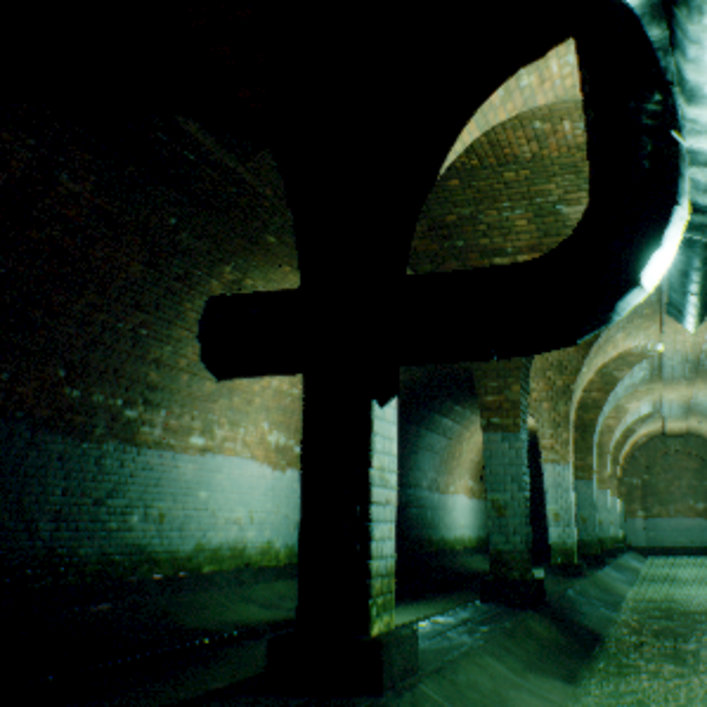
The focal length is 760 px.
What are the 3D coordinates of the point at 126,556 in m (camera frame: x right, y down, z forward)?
(-2.79, 2.43, 10.32)

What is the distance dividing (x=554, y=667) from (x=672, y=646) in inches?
102

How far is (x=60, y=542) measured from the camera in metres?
9.26

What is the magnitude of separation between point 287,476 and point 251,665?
21.0ft

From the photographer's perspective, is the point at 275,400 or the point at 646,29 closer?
the point at 646,29

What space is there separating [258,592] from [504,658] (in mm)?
7649

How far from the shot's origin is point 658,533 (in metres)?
31.1

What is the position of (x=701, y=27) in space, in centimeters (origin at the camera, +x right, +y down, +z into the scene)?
(203, -190, 401)

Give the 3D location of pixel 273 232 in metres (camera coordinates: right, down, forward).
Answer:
(-0.99, -1.58, 9.53)

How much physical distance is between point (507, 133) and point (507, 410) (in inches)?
136

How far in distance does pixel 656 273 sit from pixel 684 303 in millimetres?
5759

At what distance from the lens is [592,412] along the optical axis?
59.1 feet

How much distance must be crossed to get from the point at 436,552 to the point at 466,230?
16.0 metres

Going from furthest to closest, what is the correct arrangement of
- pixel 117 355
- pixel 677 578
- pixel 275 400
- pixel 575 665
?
1. pixel 677 578
2. pixel 275 400
3. pixel 117 355
4. pixel 575 665

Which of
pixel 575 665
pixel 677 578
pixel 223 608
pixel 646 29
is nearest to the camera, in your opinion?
pixel 646 29

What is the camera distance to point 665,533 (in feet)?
102

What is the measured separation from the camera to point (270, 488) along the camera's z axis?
13917mm

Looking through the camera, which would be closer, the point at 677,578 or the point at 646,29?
the point at 646,29

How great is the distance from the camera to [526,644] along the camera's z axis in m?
6.25

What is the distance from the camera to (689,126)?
16.9ft

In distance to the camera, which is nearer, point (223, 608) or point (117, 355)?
point (117, 355)

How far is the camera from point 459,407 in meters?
22.6

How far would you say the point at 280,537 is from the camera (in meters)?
14.2
